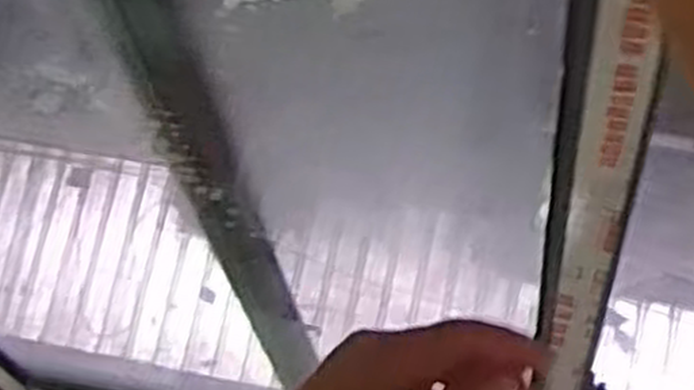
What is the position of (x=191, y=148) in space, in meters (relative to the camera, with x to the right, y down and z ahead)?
(-0.107, -0.032, 0.710)

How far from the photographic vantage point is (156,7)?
0.609m

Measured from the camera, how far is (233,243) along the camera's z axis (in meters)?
0.818

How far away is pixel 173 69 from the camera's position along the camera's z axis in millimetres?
651

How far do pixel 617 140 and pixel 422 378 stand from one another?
199 millimetres

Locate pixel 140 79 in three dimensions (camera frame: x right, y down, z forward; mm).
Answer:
(-133, -75, 667)

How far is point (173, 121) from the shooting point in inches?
26.97

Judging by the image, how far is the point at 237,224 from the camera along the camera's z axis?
79.1 centimetres

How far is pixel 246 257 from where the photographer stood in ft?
2.731

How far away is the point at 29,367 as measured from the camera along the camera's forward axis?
1.314 metres

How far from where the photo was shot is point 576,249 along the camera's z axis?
2.194 ft

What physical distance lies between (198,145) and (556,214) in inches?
9.89

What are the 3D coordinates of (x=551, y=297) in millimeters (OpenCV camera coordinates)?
(152, 76, 740)

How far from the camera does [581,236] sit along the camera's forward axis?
2.135 feet
